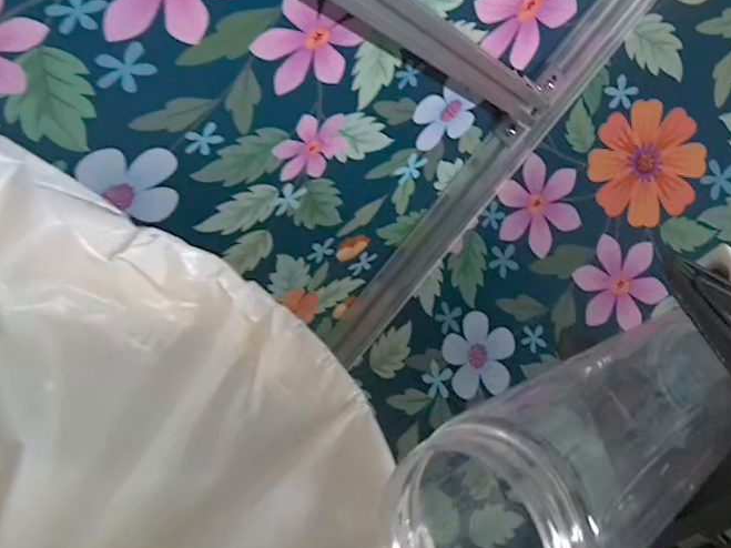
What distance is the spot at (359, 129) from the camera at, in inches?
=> 25.9 inches
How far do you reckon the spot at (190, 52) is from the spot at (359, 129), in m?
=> 0.174 meters
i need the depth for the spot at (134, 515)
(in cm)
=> 33.3 centimeters
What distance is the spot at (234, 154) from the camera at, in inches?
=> 23.9 inches
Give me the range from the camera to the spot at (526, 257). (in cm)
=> 78.6 centimeters
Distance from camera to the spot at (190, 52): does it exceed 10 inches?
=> yes
